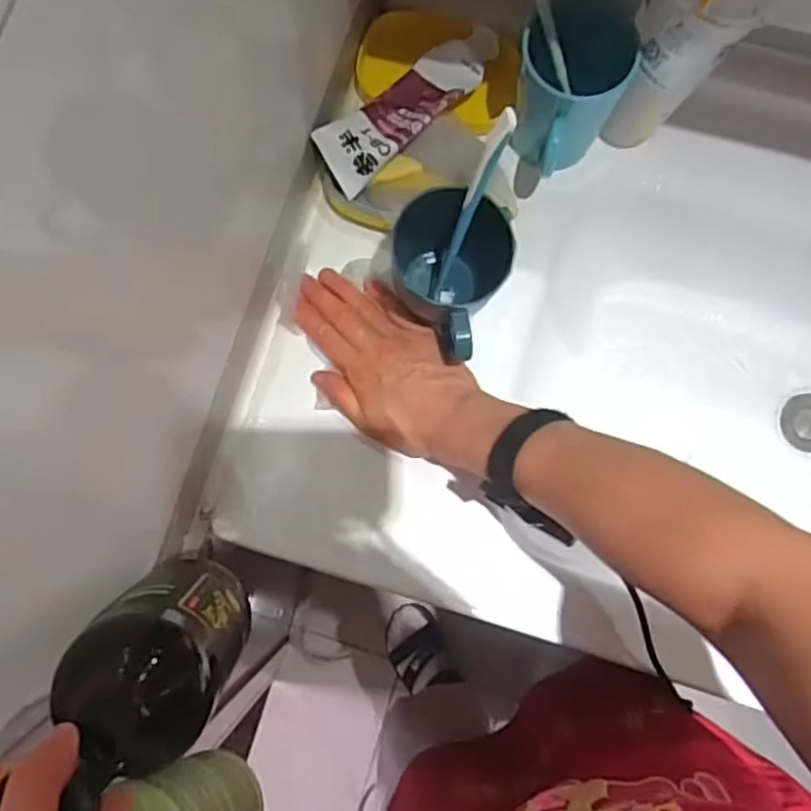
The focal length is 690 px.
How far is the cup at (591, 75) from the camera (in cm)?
53.1
